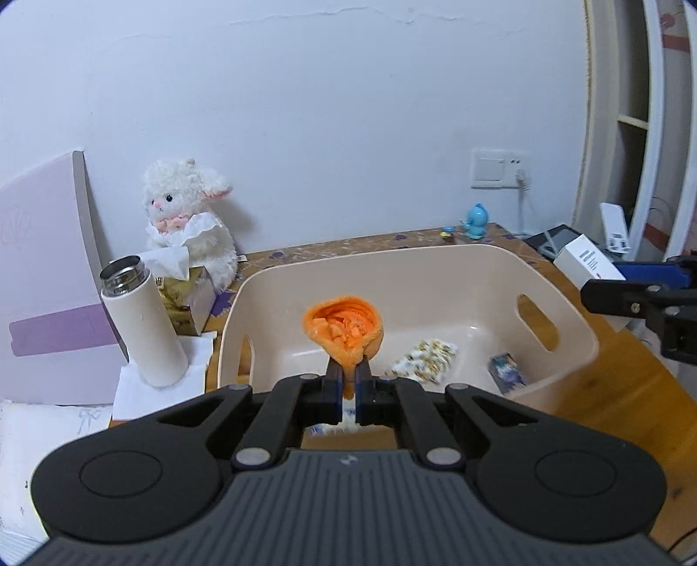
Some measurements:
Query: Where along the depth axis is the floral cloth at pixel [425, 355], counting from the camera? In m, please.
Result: About 0.340 meters.
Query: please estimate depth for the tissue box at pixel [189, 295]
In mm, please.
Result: About 407 millimeters.
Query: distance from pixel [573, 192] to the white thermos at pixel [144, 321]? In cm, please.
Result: About 100.1 centimeters.
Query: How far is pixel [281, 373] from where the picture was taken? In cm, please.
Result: About 35.5 centimeters.
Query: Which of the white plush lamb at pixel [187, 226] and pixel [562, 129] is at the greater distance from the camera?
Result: Pixel [562, 129].
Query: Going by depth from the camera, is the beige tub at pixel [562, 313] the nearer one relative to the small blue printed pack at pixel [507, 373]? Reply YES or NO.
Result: YES.
